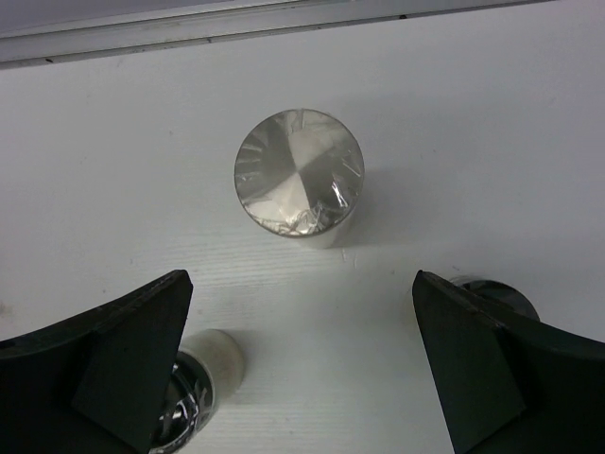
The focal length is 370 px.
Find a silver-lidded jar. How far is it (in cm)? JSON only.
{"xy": [299, 163], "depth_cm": 19.1}
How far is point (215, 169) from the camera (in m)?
0.36
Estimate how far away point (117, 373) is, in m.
0.09
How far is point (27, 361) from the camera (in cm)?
6.3
